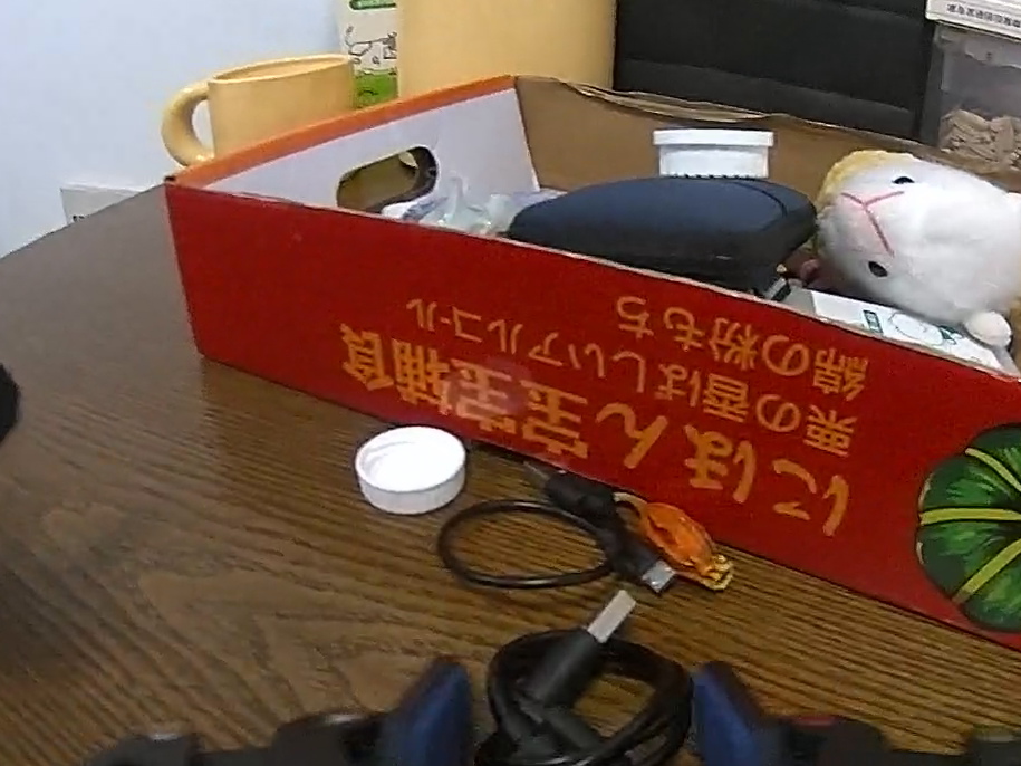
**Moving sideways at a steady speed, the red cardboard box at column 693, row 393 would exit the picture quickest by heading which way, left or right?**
Right

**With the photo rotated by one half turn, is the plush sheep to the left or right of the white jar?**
Left

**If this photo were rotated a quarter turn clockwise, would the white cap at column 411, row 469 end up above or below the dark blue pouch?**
Above

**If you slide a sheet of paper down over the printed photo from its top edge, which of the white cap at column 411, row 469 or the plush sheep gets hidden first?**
The plush sheep

